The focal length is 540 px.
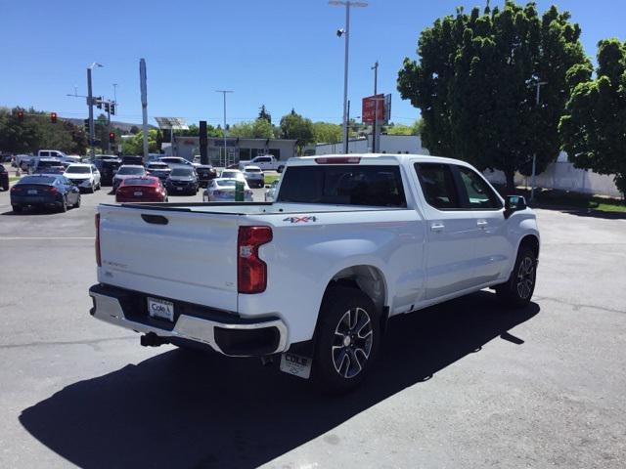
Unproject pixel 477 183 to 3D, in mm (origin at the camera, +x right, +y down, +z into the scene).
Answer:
(1935, -603, 6395)

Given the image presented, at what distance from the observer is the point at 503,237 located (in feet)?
21.5

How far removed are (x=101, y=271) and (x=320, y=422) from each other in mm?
2287

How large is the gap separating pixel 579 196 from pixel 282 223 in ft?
103

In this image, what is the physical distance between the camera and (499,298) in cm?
723

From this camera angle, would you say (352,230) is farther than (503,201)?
No

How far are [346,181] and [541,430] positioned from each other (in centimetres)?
294

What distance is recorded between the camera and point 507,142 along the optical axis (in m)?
32.1

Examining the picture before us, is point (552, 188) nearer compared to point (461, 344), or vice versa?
point (461, 344)

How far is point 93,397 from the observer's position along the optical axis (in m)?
4.41

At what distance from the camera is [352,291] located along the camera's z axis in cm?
445

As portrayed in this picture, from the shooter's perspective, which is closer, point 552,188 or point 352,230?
point 352,230

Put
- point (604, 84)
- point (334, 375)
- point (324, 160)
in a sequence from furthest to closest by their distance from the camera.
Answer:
point (604, 84) > point (324, 160) > point (334, 375)

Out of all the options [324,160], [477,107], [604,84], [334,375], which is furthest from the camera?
[477,107]

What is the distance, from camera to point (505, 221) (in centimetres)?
661

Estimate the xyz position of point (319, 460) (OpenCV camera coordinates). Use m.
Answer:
(0.04, 1.45, 3.49)

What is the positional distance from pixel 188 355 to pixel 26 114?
8640cm

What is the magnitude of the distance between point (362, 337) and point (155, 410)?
1.75 metres

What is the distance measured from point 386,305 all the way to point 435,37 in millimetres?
35966

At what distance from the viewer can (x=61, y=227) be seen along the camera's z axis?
16016 mm

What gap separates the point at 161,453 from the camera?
3.54 metres

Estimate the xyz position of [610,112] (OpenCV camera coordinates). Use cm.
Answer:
(1409, -576, 2577)

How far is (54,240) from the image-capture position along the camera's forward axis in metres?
13.3
